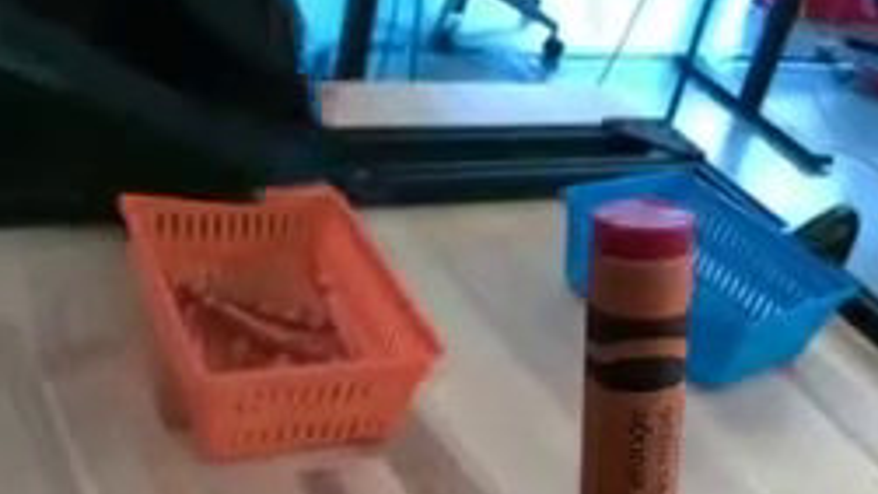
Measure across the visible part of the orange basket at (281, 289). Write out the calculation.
Real span ≈ 11.9 cm
Opposite edges: (157, 331), (410, 297)
Span in pixels = √((410 - 157)² + (331 - 297)²) = 255 px
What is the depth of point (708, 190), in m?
0.73
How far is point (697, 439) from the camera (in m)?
0.60
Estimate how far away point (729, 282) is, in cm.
71.5
